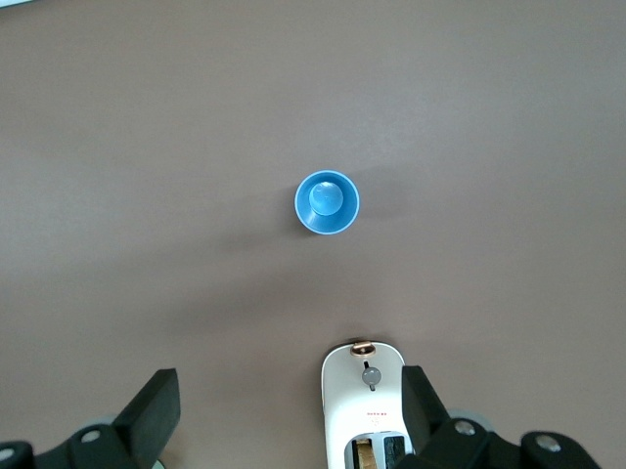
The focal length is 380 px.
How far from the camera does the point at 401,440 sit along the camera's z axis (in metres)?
0.52

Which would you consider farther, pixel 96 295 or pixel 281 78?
pixel 96 295

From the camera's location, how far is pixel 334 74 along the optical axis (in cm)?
55.6

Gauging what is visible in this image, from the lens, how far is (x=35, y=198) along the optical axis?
0.60 meters

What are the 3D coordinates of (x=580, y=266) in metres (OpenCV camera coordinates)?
(0.419, 0.048, 0.593)

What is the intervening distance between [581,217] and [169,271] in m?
0.66

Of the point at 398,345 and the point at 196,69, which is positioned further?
the point at 398,345

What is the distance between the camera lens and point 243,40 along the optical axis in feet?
1.81

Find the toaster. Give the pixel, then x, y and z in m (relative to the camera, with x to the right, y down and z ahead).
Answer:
(364,410), at (0.065, 0.232, 0.500)

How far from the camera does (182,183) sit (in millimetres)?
589

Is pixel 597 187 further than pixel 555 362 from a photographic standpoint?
No

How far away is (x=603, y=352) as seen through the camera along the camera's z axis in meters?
0.62

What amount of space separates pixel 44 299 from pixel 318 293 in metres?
0.46

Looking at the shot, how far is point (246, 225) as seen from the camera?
597 millimetres

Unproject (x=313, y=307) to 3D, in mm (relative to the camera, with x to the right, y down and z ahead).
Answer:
(-3, 116, 617)

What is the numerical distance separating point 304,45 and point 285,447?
2.177ft

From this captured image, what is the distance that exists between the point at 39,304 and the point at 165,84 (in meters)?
0.42

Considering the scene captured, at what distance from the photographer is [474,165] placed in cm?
57.3
